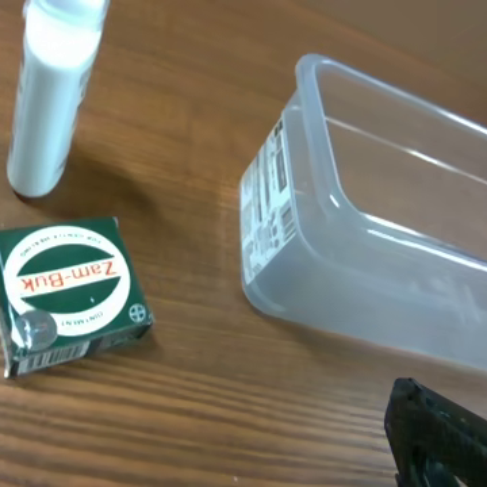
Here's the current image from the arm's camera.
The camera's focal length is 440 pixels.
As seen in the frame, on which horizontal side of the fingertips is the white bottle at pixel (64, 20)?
left
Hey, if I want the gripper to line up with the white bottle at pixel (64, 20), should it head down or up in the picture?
up
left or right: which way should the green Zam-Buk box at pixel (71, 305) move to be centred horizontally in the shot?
right
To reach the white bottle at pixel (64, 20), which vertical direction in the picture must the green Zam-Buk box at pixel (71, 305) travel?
up
